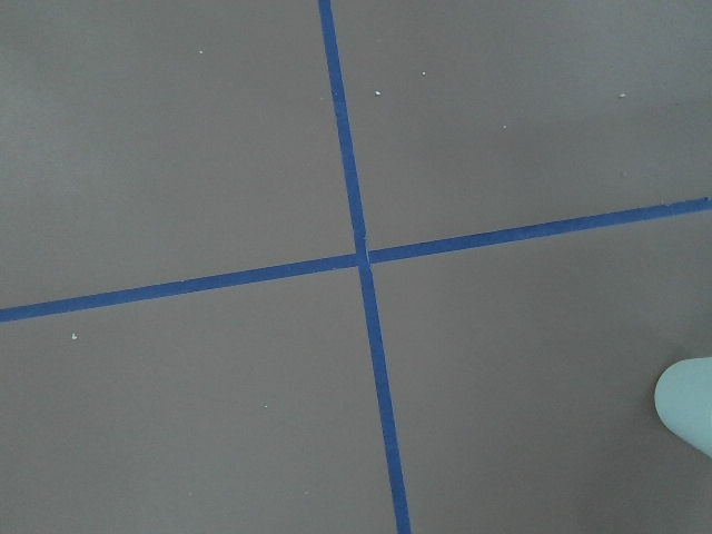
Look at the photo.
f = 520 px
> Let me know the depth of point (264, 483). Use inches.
~15.0 inches
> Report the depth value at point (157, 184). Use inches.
~15.8 inches
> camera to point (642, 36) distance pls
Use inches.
~15.8 inches
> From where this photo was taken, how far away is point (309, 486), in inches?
~15.0 inches
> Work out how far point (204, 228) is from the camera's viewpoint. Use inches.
~15.6 inches
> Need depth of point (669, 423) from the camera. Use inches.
~14.2 inches
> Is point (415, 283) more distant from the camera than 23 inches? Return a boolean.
False
